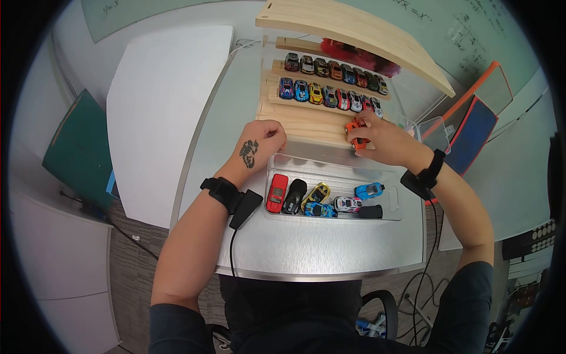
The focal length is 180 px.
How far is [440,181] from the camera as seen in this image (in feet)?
0.720

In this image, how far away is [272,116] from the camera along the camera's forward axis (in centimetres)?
38.4

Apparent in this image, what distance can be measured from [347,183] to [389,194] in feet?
0.321

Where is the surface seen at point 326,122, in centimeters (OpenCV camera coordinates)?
(9.4, -12.8, 39.4)

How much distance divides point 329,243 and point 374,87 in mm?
357

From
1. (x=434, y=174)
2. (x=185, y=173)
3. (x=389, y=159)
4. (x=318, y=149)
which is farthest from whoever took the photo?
(x=318, y=149)

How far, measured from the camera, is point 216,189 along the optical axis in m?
0.259

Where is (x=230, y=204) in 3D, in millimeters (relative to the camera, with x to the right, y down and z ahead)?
(-88, 42, 280)

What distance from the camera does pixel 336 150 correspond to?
393mm

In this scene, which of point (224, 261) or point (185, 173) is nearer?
point (224, 261)

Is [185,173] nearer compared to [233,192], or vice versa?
[233,192]

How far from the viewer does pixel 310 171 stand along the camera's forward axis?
0.360 metres

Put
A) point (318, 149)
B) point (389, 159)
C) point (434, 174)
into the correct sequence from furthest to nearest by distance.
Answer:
point (318, 149)
point (389, 159)
point (434, 174)

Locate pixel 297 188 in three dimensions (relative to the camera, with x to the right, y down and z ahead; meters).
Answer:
(0.022, 0.019, 0.330)

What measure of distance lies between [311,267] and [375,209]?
172 millimetres

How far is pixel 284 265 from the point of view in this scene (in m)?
0.296

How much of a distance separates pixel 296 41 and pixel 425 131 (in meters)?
0.872

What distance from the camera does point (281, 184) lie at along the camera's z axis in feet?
1.054

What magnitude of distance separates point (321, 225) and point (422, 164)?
0.216m

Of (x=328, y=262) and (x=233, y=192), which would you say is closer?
(x=233, y=192)

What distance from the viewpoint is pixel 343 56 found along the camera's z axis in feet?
1.023

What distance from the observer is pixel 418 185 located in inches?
10.39

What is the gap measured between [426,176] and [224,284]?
497 mm
